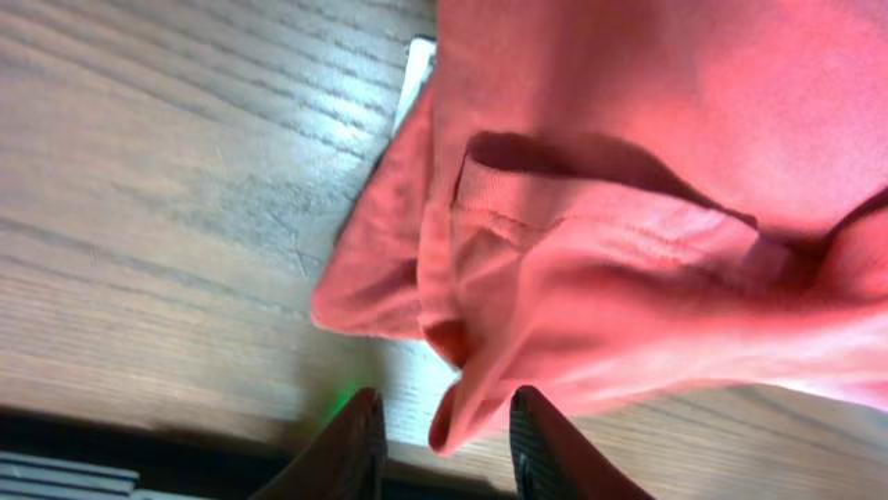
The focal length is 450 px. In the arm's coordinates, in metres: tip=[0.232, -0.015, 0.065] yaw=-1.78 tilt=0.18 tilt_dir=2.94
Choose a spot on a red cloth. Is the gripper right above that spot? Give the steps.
Red cloth: pixel (615, 234)
Spot straight below the gripper: (445, 228)
Offset right in the image: about 0.055 m
Offset up in the image: about 0.001 m
Image right, in the arm's axes = (cos(yaw), sin(yaw)) = (cos(-1.78), sin(-1.78)) = (-0.208, -0.978)
Image up, in the arm's axes = (-sin(yaw), cos(yaw)) = (0.978, -0.208)
Move = offset right * image right + offset up * image up = 0.055 * (-0.208, -0.978) + 0.001 * (0.978, -0.208) = (-0.010, -0.054) m
Goal = tip + move = (0.232, -0.015) + (-0.010, -0.054) = (0.222, -0.069) m
Length of the move = sqrt((-0.010)^2 + (-0.054)^2) = 0.055 m
Lined up (within 0.02 m)? 0.055 >= 0.02, so no
